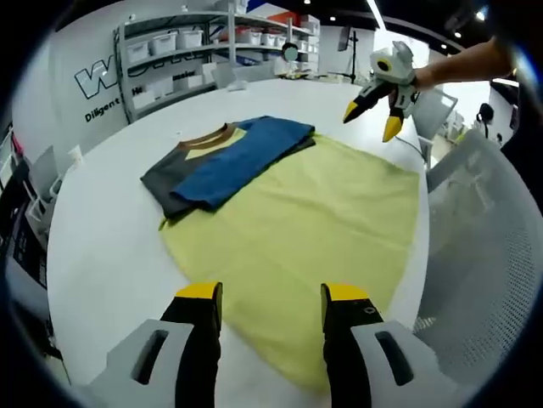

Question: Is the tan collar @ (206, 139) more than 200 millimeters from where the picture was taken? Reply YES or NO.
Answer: YES.

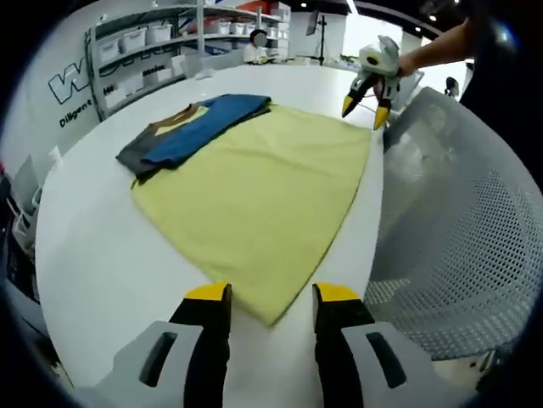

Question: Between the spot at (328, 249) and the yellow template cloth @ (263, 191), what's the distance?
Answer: About 92 millimeters.

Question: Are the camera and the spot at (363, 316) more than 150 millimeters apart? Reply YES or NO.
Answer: NO.

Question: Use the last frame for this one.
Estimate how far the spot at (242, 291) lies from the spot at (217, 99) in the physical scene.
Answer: About 443 millimeters.

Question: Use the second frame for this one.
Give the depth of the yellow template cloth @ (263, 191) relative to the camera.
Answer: About 197 millimeters.

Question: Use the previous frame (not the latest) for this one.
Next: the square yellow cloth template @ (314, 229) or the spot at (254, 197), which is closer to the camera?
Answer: The square yellow cloth template @ (314, 229).

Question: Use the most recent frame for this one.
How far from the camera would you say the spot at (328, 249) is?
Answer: About 154 millimeters.

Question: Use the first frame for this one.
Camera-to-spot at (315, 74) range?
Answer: About 1375 millimeters.

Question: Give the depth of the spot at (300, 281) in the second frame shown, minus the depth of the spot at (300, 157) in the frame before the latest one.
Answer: -172 millimeters.

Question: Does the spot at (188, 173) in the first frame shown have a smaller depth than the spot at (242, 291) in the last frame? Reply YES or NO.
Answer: NO.

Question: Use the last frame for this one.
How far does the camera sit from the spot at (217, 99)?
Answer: About 392 millimeters.

